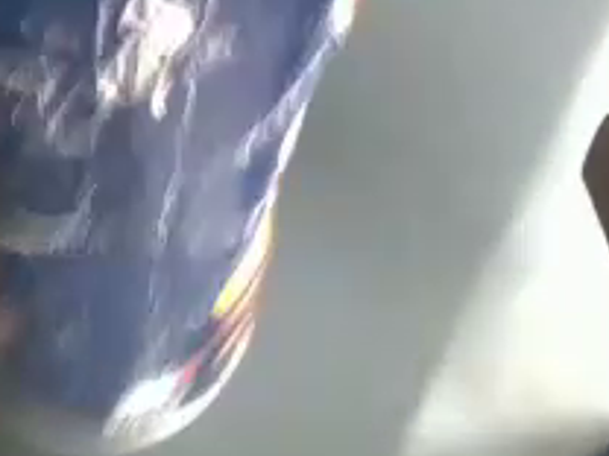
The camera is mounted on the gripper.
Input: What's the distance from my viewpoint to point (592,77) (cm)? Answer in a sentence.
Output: Looking through the camera, point (592,77) is about 29.6 cm away.
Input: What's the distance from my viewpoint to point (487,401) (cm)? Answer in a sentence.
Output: Looking through the camera, point (487,401) is about 23.7 cm away.
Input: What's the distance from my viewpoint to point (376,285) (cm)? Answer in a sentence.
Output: Looking through the camera, point (376,285) is about 24.5 cm away.
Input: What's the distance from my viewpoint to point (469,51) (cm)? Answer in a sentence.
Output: Looking through the camera, point (469,51) is about 29.0 cm away.
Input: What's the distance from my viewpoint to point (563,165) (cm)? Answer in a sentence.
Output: Looking through the camera, point (563,165) is about 27.8 cm away.
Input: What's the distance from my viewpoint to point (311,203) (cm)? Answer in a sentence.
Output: Looking through the camera, point (311,203) is about 25.2 cm away.
